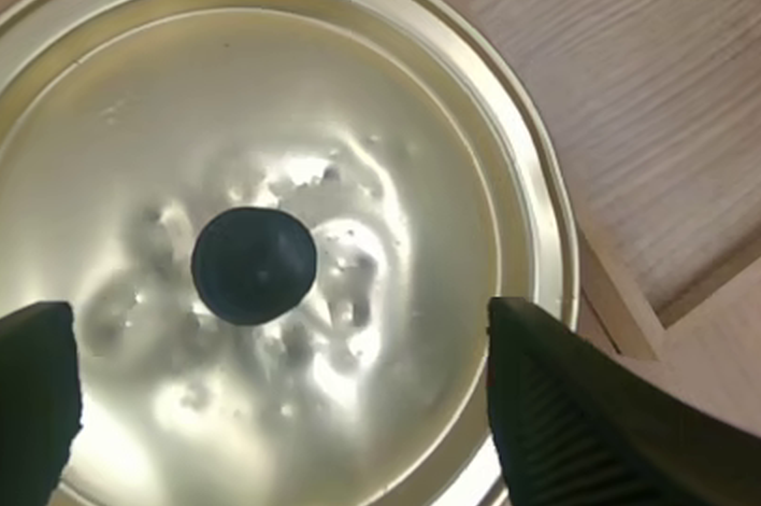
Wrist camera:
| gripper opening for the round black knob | 3 centimeters |
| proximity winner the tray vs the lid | the lid |
